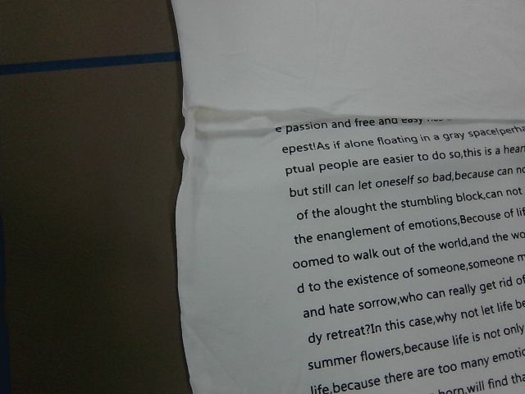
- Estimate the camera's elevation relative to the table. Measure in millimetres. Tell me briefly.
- It's 355 mm up.
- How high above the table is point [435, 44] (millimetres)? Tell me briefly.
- Its height is 0 mm.
